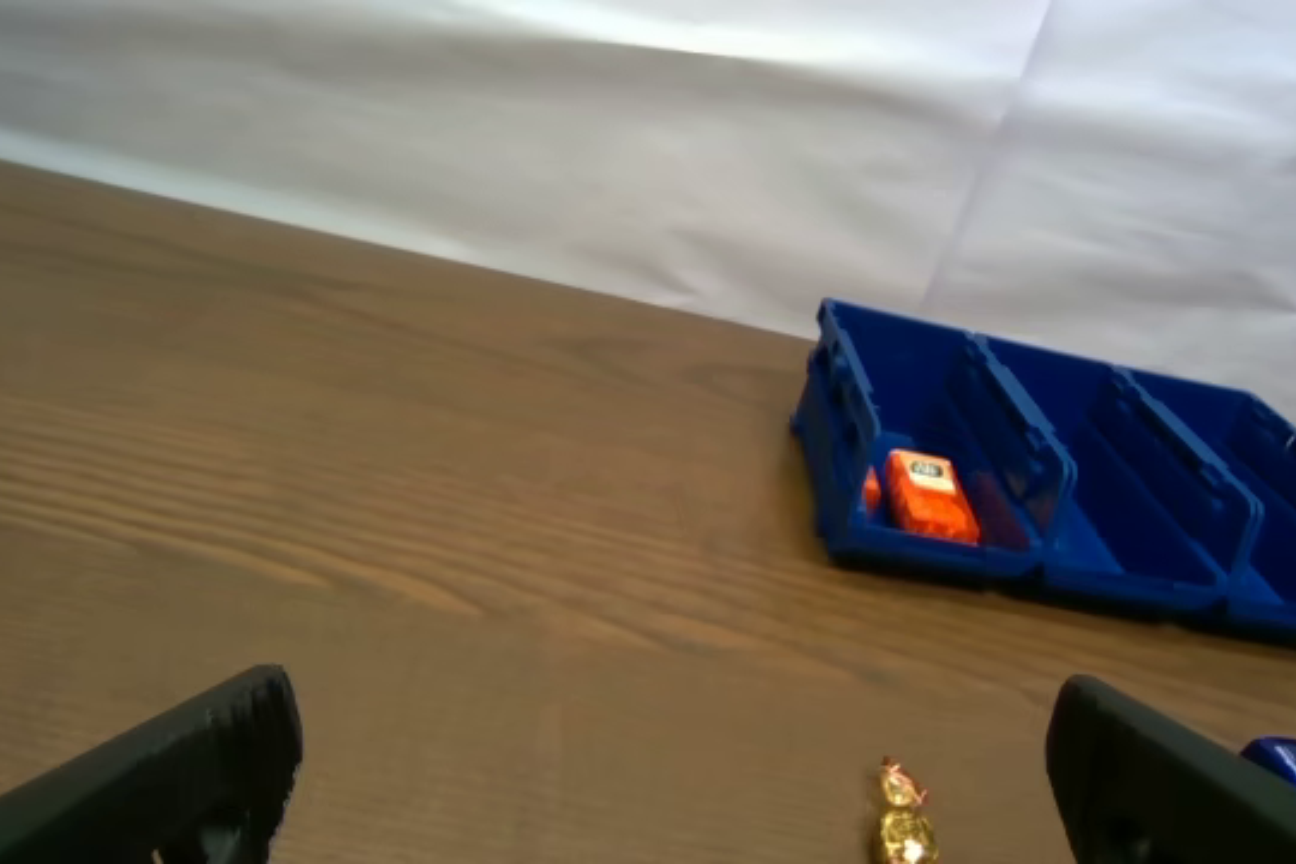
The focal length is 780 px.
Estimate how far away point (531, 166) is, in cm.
56.5
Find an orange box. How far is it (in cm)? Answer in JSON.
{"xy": [932, 512], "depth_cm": 39.5}
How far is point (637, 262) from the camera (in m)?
0.595
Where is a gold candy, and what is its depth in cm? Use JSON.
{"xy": [896, 829], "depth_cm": 26.6}
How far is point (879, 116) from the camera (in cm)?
52.7
